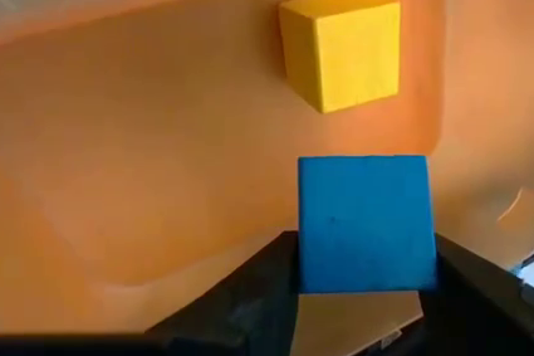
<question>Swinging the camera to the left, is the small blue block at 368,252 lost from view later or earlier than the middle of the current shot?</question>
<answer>Earlier</answer>
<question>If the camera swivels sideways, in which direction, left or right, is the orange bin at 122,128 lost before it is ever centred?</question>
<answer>Right</answer>
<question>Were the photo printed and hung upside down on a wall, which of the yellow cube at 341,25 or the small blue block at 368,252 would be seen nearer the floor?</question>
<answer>The yellow cube</answer>
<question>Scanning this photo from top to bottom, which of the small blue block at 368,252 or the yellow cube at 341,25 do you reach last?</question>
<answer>The small blue block</answer>
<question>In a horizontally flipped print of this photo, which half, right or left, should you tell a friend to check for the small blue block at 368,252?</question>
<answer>Left</answer>
